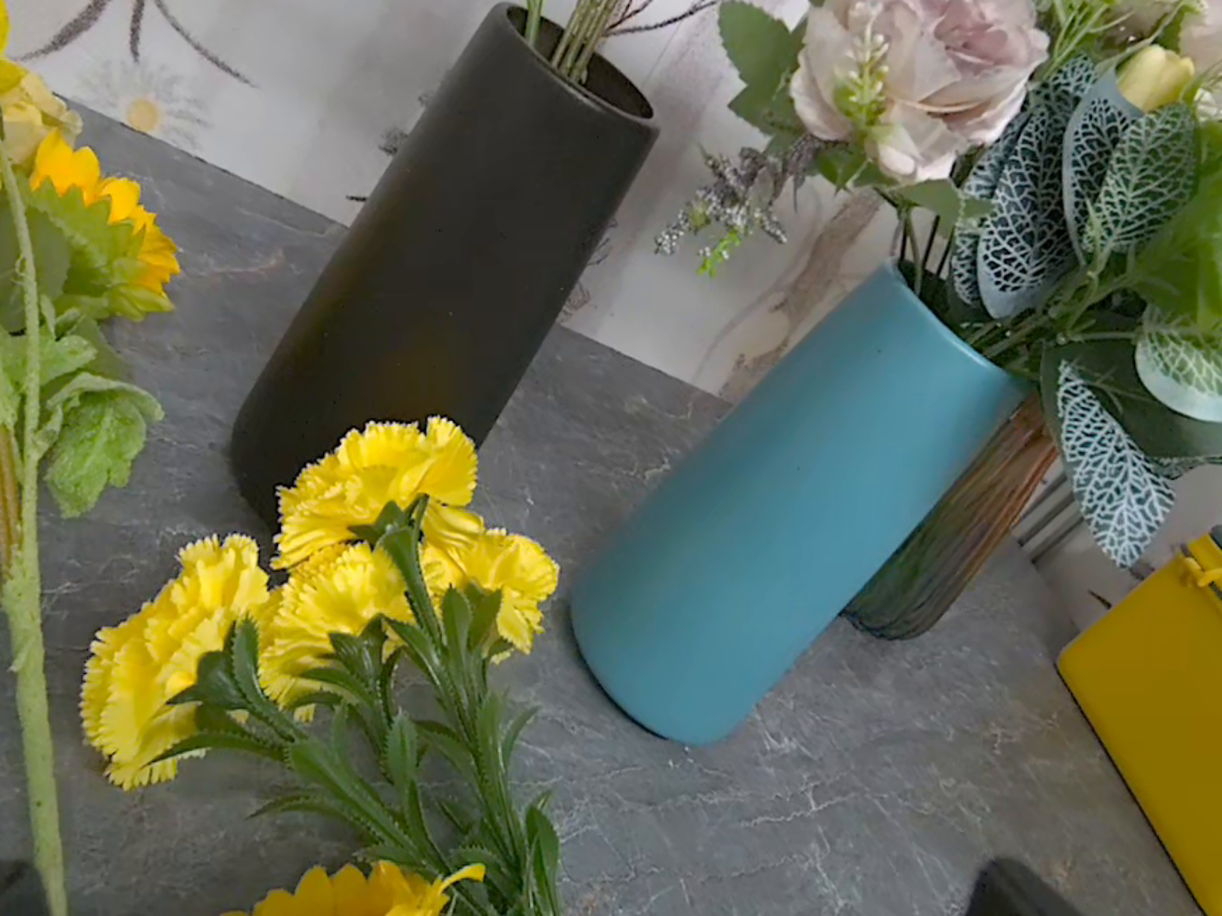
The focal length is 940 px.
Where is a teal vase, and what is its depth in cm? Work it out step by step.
Position in the image: (757, 539)
Edges: (614, 700), (947, 329)
Apparent span = √((947 - 614)² + (700 - 329)²) = 499 px
True span ≈ 19.9 cm
Distance from the camera = focal length × true span / apparent span = 940 × 19.9 / 499 = 37.5 cm
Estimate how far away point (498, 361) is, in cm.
34.8
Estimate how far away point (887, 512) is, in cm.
35.9
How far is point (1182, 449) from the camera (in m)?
0.314
